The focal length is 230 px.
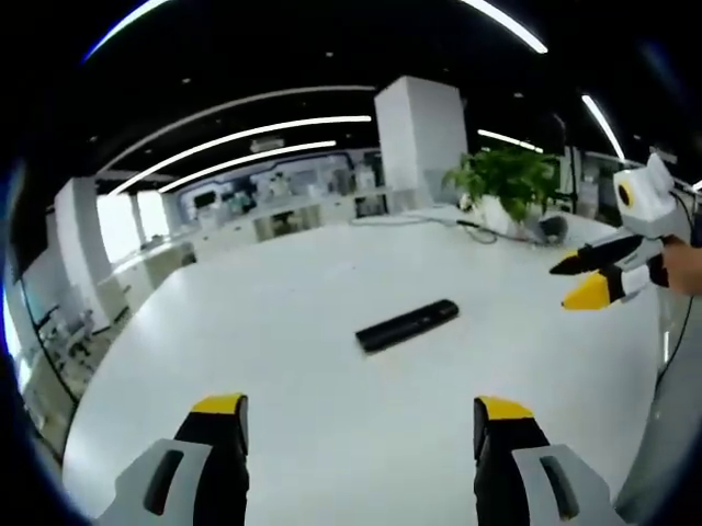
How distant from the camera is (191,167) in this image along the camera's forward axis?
10.248 feet

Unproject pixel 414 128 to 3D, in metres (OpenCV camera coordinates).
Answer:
(0.526, -1.576, 1.998)

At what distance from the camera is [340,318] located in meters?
0.345

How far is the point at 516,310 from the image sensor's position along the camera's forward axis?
29.2cm

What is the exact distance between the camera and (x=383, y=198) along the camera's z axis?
9.710 feet

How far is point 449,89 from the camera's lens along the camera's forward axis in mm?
1857

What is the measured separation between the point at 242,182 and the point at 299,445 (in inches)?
174.33

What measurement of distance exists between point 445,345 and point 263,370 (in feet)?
0.740

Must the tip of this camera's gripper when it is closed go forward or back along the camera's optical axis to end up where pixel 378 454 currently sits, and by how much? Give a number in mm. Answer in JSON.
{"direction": "forward", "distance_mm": 30}

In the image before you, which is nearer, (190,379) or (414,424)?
(414,424)

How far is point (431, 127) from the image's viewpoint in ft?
6.646

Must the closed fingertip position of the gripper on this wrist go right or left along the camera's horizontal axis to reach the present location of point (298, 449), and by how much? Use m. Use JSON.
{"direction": "left", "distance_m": 0.054}

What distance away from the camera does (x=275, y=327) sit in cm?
34.2

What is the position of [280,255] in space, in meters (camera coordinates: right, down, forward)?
(-0.253, -0.077, 0.679)

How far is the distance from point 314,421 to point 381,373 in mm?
88

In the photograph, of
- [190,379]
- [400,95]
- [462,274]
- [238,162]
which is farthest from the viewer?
[238,162]

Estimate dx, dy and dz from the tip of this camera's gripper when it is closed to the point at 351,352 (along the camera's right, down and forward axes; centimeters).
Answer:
(-1.2, 3.6, 15.0)

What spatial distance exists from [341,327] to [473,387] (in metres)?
0.194

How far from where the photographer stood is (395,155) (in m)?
2.435

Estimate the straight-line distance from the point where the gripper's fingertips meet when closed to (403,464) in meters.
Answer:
0.103

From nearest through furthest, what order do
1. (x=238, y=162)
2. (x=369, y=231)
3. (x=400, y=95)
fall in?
(x=369, y=231), (x=400, y=95), (x=238, y=162)

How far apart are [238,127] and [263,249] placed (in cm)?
364.6

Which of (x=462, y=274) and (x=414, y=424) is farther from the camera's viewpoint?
(x=462, y=274)

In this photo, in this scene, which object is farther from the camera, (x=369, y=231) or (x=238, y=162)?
(x=238, y=162)

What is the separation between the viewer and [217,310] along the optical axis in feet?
1.358

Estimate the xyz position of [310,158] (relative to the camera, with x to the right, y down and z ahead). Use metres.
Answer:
(-0.929, -2.187, 3.671)

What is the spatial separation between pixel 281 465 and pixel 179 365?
0.250 m
